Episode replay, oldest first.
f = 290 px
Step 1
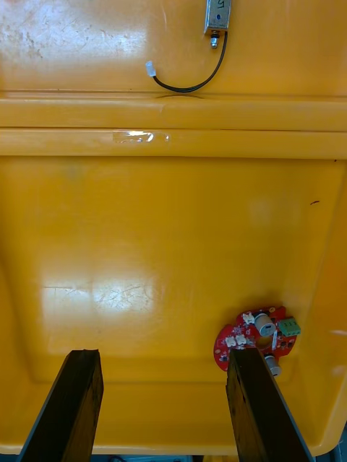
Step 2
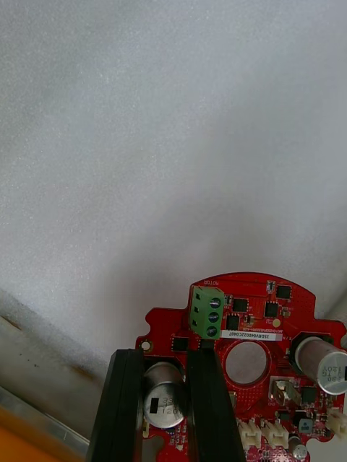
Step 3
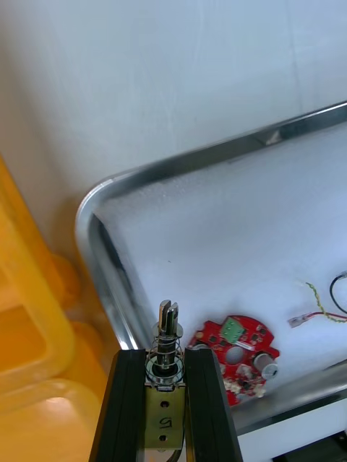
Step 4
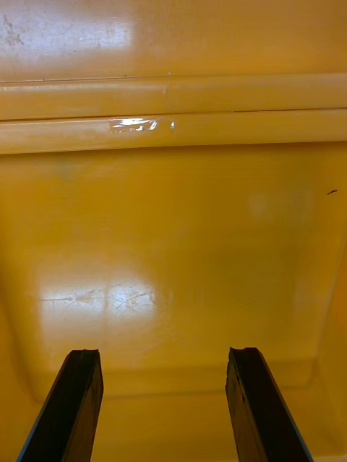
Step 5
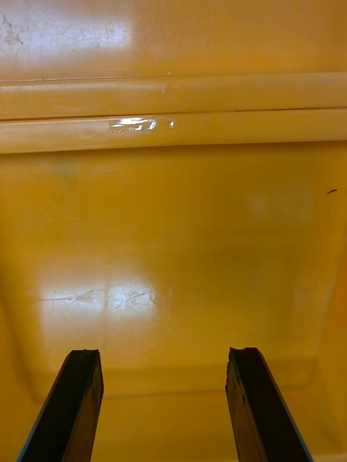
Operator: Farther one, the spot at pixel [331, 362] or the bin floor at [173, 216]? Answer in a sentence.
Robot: The spot at pixel [331, 362], it's more distant.
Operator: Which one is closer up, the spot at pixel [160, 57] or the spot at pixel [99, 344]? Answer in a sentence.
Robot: That's the spot at pixel [160, 57].
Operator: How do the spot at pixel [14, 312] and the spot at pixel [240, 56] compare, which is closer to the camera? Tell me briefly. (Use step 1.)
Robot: The spot at pixel [240, 56], it seems.
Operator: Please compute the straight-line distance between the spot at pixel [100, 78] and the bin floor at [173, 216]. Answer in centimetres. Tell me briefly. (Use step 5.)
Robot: Approximately 10.9 cm.
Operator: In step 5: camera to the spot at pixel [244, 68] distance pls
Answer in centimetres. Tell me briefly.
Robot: Estimated at 18.4 cm.
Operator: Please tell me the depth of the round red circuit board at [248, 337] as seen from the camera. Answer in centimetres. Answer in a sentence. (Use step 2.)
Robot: The round red circuit board at [248, 337] sits about 12.0 cm away.
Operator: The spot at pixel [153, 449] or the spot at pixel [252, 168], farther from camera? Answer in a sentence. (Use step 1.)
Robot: The farther one is the spot at pixel [153, 449].
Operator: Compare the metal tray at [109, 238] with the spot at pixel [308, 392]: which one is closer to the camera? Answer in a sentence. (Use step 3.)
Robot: That would be the metal tray at [109, 238].
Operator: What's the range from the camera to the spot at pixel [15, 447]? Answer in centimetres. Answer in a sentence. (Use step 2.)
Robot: It's roughly 11.5 cm from the lens.
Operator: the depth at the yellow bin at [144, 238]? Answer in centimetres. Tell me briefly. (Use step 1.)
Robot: About 25.3 cm from the camera.
